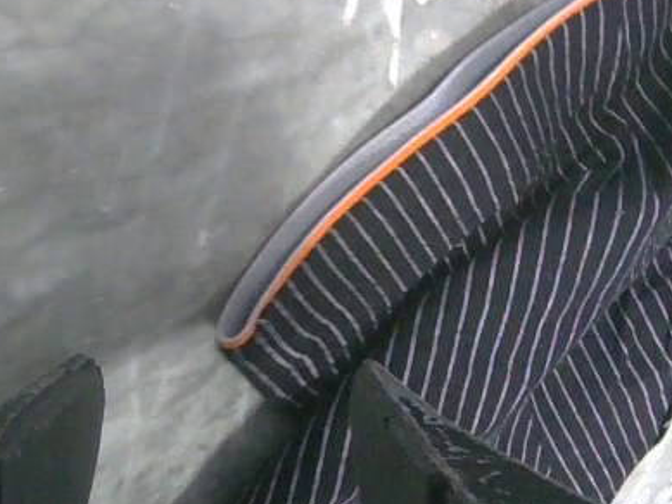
Looking at this photo, what's the depth of point (125, 142)?
137 millimetres
Looking at this photo, what's the depth of point (213, 100)?
145 millimetres
Looking at this photo, what's the depth of point (634, 380)?
229 millimetres
Looking at this photo, what's the depth of point (653, 308)?
228 millimetres
Looking at this photo, what's the depth of point (273, 387)?
176 millimetres
Looking at this photo, what's the depth of point (615, 68)?
199 millimetres
Any idea how far point (125, 142) is from point (615, 68)?
128 millimetres
